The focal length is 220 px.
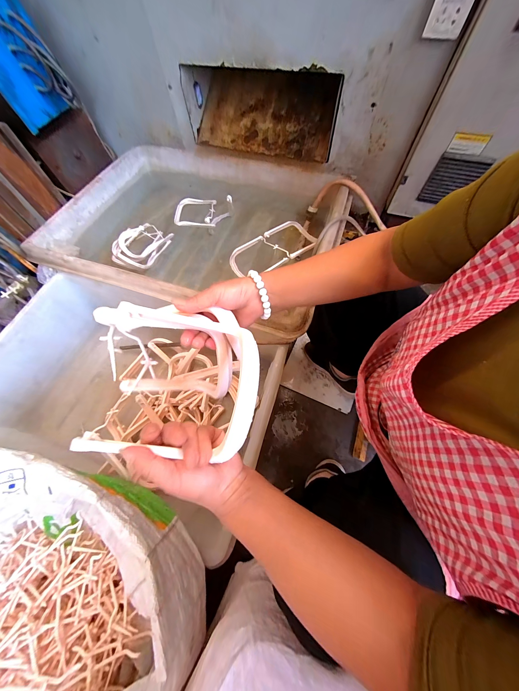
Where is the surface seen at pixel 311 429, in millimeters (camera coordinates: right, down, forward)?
(179, 288, 759)

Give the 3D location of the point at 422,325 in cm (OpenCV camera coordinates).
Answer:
(18.9, -2.3, 25.7)

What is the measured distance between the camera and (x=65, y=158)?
3.358 feet

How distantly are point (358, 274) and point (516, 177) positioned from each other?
15.9cm

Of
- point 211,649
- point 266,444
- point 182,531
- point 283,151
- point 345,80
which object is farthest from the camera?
point 283,151

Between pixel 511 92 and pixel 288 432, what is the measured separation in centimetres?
123.0

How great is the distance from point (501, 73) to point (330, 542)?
1.21m

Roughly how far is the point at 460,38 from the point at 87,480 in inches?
56.92

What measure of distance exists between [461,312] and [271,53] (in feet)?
3.77

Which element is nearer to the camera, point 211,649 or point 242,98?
point 211,649

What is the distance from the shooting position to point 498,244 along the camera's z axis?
0.18 m

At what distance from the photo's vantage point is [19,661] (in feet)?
1.19

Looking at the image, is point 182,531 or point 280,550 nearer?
point 280,550

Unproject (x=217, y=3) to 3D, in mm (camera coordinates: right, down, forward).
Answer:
(-139, -1129, 729)

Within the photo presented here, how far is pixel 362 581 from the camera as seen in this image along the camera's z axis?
0.658 feet

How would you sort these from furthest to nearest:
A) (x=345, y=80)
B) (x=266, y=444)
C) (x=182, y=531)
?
(x=345, y=80)
(x=266, y=444)
(x=182, y=531)

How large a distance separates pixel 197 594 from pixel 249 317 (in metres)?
0.46

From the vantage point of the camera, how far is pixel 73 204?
0.91 m

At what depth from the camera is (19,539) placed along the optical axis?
489 millimetres

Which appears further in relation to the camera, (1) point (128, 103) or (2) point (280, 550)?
(1) point (128, 103)

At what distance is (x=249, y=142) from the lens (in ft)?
3.37

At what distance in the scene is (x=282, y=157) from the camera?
1000 millimetres

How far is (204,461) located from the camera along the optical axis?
0.23 meters
